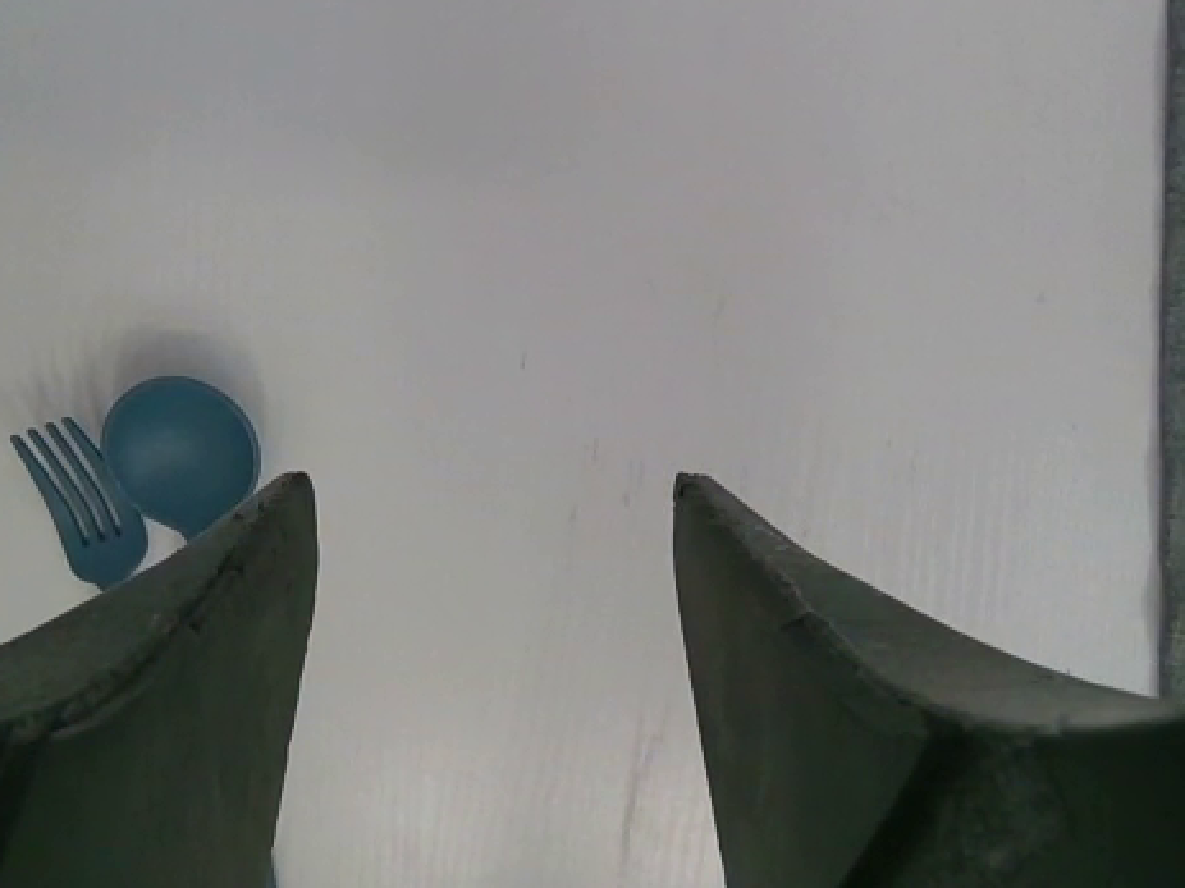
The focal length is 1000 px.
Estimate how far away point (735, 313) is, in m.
0.283
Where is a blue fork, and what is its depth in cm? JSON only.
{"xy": [98, 523], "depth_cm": 27.5}
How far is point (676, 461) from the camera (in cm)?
28.4
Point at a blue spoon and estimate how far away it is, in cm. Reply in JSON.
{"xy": [177, 441], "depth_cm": 26.4}
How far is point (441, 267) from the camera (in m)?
0.280
